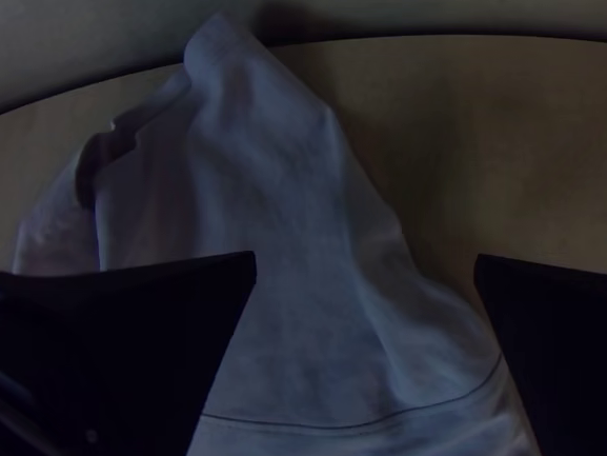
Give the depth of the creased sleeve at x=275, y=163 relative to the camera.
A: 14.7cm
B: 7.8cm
A
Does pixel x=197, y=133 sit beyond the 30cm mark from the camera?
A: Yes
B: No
B
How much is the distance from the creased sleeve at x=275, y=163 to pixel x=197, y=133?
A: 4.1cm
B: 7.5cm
A
